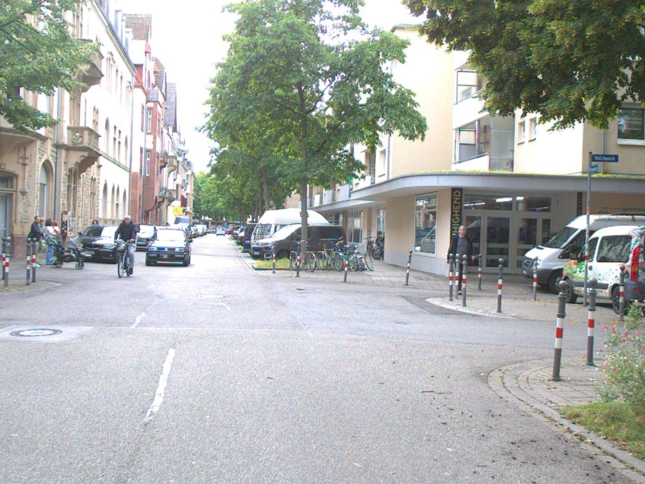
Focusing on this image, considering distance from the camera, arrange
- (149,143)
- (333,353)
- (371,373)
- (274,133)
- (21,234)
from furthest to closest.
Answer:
(149,143) > (274,133) > (21,234) > (333,353) > (371,373)

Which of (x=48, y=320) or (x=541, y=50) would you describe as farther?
(x=541, y=50)

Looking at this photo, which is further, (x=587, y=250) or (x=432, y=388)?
(x=587, y=250)

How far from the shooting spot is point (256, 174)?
202 ft

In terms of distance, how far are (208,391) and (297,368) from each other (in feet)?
4.78

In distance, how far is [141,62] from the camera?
211 ft

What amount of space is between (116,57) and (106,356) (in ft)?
142

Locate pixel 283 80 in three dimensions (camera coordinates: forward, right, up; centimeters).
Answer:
(2917, -147, 584)

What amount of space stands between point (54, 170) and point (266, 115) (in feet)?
30.3

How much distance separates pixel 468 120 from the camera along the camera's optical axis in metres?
35.4

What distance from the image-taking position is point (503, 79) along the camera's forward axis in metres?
17.7

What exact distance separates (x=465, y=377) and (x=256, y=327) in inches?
164

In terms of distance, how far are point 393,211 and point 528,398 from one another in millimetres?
28945

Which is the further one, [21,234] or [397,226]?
[397,226]

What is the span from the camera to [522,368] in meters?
9.22

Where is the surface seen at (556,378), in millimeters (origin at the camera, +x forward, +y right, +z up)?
(8311, 2499, -1391)

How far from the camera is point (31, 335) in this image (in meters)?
10.5

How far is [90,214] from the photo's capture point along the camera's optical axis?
41708 mm

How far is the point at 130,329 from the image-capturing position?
1099cm

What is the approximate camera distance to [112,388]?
23.3 ft

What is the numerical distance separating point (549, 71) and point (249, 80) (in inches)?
635

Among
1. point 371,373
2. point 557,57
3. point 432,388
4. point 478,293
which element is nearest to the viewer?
point 432,388

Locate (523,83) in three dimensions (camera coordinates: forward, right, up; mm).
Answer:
(17543, 4561, 3439)
